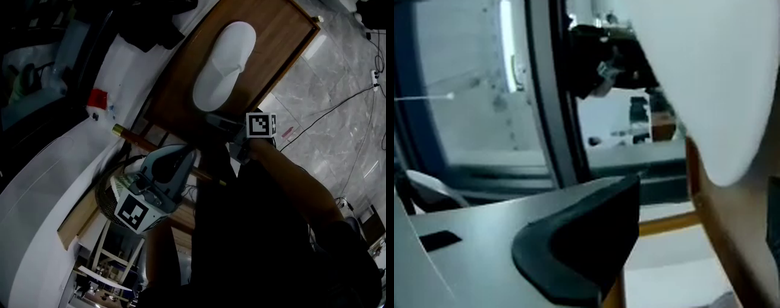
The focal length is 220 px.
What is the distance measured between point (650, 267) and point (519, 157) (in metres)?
0.732

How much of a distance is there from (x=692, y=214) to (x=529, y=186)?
2.597 feet

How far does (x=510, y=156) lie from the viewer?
112.9 centimetres

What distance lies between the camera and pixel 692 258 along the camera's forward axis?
595 millimetres

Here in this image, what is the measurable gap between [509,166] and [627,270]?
2.298 ft

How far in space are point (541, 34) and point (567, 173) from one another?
47.2 centimetres

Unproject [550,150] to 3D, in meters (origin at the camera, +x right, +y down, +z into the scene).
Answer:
(-0.123, -0.011, 0.826)

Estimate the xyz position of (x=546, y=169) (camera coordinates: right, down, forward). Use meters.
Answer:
(-0.173, 0.066, 1.048)

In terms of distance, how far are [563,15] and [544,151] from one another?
1.505 ft

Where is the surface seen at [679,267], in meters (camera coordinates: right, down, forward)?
(0.223, 0.332, 0.603)

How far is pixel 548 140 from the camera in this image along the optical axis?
2.656ft

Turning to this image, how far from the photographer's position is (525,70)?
28.17 inches

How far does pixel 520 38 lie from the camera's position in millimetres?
658

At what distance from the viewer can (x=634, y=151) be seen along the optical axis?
1128 millimetres

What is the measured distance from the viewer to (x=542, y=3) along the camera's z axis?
0.595 m

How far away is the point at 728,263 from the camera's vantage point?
203 millimetres

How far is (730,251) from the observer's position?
0.680ft

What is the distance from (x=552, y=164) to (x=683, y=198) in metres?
0.472
